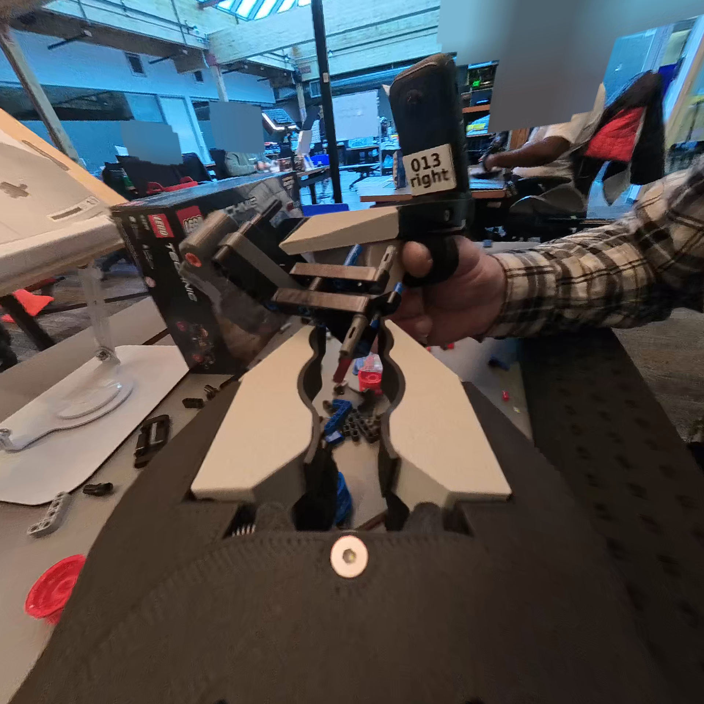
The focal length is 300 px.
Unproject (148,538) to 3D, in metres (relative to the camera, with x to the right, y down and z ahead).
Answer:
(-0.038, 0.035, 0.055)

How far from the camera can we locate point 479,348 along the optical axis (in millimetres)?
360

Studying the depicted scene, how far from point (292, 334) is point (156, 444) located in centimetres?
21.2

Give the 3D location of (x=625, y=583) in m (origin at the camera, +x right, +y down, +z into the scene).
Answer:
(0.142, 0.120, 0.153)

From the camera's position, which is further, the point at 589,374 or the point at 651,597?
the point at 589,374

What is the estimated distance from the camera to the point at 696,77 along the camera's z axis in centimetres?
270.3

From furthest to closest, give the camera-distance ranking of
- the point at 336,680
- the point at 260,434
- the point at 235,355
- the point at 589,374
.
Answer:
the point at 235,355 > the point at 589,374 > the point at 260,434 > the point at 336,680

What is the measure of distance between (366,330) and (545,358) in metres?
0.266

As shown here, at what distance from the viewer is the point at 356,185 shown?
15.734ft

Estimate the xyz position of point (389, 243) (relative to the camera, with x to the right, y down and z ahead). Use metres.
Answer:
(0.021, -0.060, 0.163)

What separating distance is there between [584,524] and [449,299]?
18.5 cm

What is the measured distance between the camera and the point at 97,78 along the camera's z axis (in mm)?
4933

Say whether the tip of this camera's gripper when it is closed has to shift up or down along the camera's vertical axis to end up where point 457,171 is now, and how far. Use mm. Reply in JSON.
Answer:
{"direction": "up", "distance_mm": 117}

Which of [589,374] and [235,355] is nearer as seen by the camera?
[589,374]

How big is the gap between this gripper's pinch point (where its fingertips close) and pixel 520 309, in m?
0.181

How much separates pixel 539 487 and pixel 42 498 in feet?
1.184

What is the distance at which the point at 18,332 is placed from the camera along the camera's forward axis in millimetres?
2171

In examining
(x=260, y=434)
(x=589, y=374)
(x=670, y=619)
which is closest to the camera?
(x=260, y=434)

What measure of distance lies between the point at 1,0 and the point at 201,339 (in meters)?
7.258

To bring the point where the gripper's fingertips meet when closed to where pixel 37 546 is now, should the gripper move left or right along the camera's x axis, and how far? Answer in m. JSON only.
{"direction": "left", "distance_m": 0.231}

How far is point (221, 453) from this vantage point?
0.233 feet

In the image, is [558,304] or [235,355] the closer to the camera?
[558,304]

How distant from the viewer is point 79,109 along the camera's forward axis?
488.9 cm

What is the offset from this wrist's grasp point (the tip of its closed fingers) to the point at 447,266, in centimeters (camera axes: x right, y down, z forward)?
(5.6, -3.5, 2.2)

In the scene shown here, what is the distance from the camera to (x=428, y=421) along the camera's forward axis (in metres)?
0.079

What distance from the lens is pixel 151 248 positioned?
0.281 meters

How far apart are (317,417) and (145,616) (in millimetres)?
48
